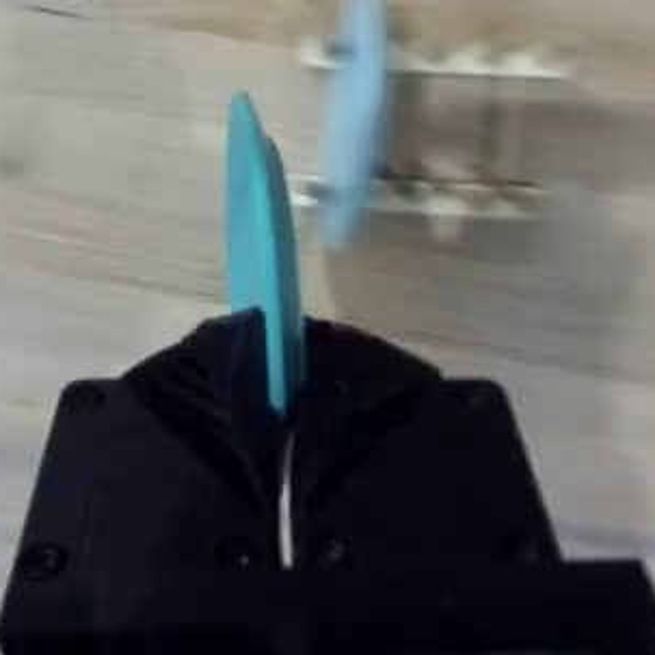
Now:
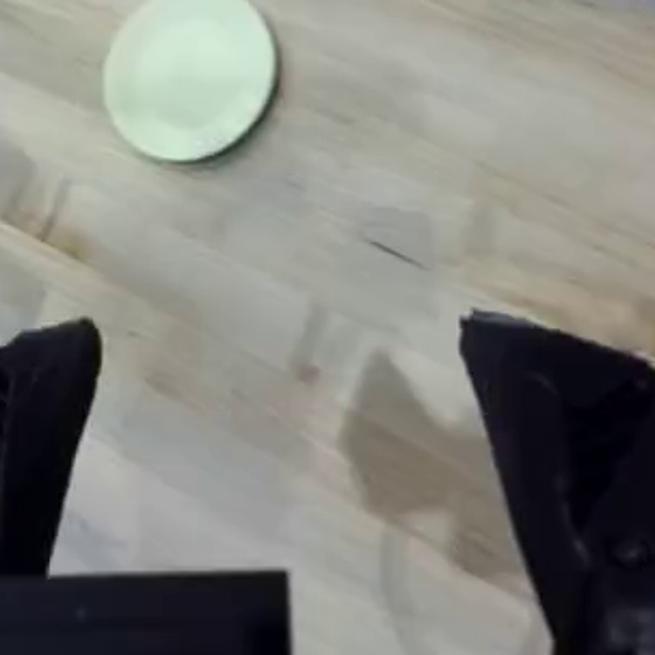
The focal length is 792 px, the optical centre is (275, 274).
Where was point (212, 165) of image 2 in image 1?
out of view
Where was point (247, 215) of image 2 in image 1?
out of view
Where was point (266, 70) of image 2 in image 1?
out of view
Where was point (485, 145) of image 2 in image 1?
out of view
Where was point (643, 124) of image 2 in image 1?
out of view
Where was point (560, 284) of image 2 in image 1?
out of view
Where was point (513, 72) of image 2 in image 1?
out of view
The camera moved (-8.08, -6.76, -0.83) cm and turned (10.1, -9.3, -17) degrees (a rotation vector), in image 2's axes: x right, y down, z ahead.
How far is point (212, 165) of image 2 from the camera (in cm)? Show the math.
In image 1: out of view, so can't triangulate
Estimated depth ≈ 48.9 cm
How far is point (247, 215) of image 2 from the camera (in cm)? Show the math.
In image 1: out of view, so can't triangulate
Estimated depth ≈ 47.8 cm
